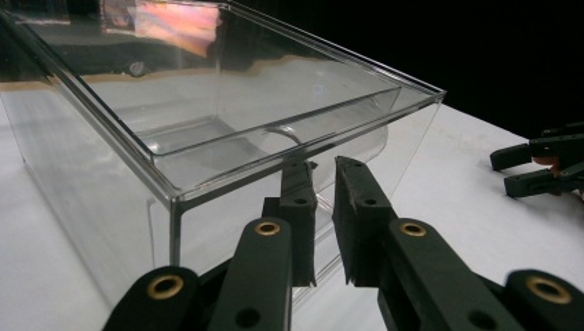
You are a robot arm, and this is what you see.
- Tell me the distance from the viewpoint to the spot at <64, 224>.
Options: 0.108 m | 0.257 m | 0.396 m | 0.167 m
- 0.167 m
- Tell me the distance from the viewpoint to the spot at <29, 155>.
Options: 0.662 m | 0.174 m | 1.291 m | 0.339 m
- 0.174 m
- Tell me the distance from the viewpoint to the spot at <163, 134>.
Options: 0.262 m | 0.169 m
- 0.262 m
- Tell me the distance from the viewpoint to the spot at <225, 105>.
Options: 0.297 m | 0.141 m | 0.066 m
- 0.297 m
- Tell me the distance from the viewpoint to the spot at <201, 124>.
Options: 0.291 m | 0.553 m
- 0.291 m
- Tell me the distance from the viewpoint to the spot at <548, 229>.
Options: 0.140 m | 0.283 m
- 0.283 m
